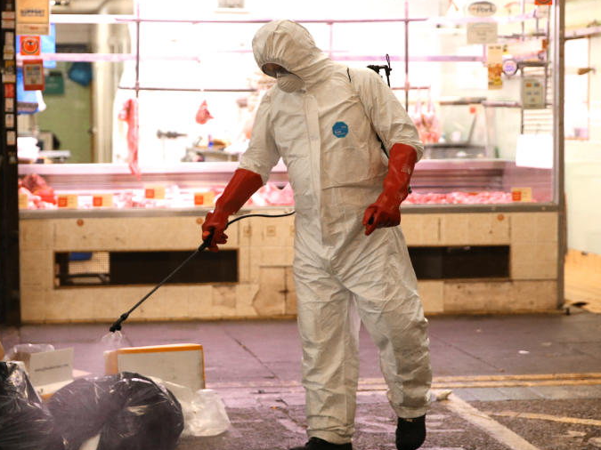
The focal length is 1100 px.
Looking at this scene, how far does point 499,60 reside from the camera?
9.04 metres

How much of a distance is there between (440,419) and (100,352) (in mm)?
2508

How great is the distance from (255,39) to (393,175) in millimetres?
887

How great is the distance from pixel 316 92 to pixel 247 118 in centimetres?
440

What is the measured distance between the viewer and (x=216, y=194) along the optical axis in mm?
8766

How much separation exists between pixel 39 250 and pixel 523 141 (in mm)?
4031

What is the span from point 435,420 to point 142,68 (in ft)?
14.9

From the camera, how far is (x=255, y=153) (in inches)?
206

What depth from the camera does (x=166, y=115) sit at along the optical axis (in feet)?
31.5

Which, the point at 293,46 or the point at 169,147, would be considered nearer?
the point at 293,46

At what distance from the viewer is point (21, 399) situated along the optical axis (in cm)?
468

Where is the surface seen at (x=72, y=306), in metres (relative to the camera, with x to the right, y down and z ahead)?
(-1.71, 0.61, 8.23)

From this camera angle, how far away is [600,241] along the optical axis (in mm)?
11175

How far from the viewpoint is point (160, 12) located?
8.80m

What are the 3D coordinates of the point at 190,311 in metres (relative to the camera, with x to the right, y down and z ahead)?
(-0.83, 0.66, 8.37)

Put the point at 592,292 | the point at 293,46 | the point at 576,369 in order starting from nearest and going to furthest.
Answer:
the point at 293,46
the point at 576,369
the point at 592,292

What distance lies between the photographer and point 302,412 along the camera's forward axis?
572 centimetres

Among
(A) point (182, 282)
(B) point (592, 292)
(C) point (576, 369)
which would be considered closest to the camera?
(C) point (576, 369)

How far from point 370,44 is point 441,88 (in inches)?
31.0

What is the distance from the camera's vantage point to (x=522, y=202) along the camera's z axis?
8.80m

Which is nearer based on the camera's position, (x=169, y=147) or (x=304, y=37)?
(x=304, y=37)

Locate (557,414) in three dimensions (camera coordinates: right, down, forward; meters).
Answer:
(1.33, 0.99, 5.72)

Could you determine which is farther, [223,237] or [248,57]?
[248,57]
